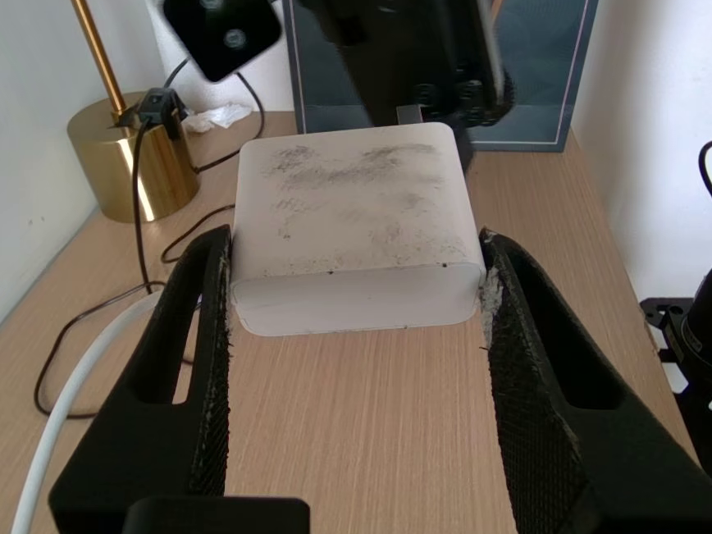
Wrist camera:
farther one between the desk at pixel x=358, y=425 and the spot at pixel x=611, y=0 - The spot at pixel x=611, y=0
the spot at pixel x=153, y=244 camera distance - 592mm
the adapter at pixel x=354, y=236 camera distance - 124mm
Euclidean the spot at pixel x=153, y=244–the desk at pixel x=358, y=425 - 337mm
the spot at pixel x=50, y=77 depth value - 525mm
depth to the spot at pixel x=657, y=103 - 699mm
